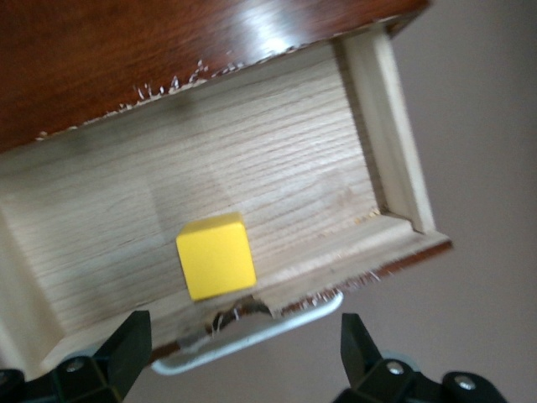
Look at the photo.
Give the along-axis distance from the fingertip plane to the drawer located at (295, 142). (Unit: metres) about 0.123 metres
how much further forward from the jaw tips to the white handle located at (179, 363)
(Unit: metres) about 0.084 metres
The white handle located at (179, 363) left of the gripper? yes
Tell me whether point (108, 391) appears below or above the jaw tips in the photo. below
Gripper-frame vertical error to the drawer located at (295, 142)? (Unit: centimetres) up: 9.7 centimetres
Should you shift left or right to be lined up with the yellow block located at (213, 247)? left
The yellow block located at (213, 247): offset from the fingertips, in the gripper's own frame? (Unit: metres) left: 0.028 metres, up: 0.021 metres and forward: 0.066 metres
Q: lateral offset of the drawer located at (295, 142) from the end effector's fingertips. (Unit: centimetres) right: 3.3 centimetres
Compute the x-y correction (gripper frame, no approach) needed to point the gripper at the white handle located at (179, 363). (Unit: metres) left: 0.060 metres and down: 0.078 metres
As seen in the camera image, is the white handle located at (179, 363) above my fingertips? no
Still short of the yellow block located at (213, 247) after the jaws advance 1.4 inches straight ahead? yes
